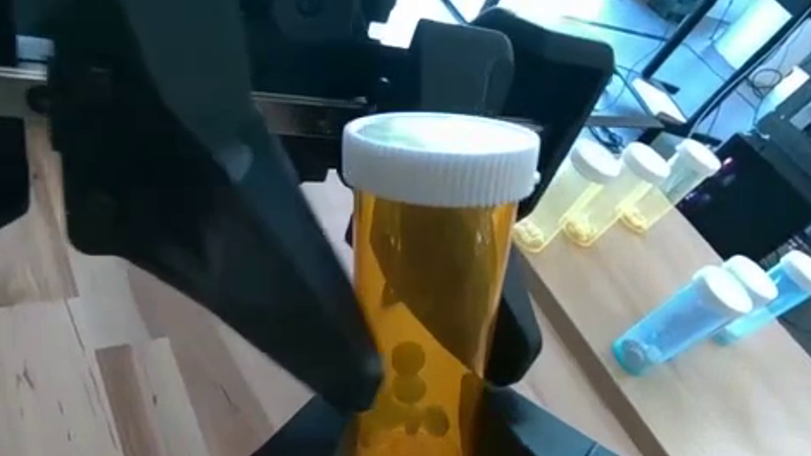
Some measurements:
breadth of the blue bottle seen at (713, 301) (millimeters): 23
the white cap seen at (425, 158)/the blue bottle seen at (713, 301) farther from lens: blue bottle
